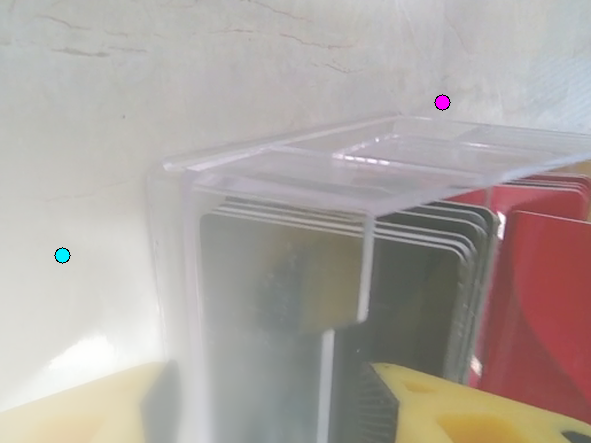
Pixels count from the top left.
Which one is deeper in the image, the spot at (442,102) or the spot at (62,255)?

spot at (442,102)

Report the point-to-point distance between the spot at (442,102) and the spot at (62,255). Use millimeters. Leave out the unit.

146

